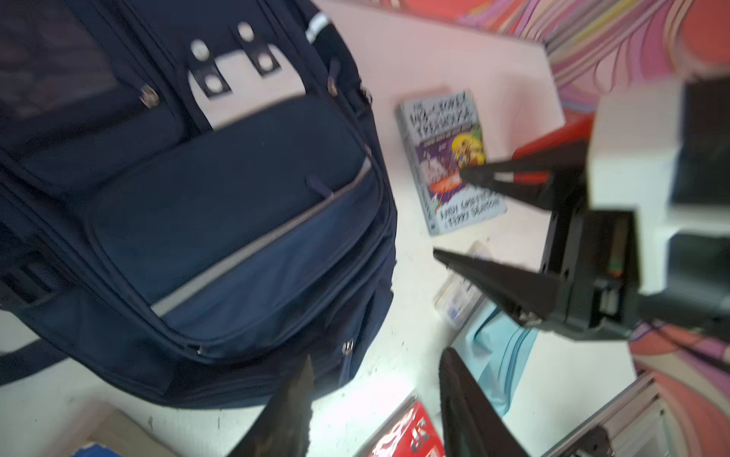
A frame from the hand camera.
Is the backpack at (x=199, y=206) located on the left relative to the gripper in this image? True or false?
True.

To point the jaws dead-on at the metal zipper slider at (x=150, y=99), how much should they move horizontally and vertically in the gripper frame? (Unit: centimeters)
Left by 20.0 cm and up by 7.9 cm.

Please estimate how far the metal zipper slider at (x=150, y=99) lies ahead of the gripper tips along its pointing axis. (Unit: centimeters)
19.9 cm.

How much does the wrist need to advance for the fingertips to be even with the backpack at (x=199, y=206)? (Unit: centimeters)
15.3 cm.

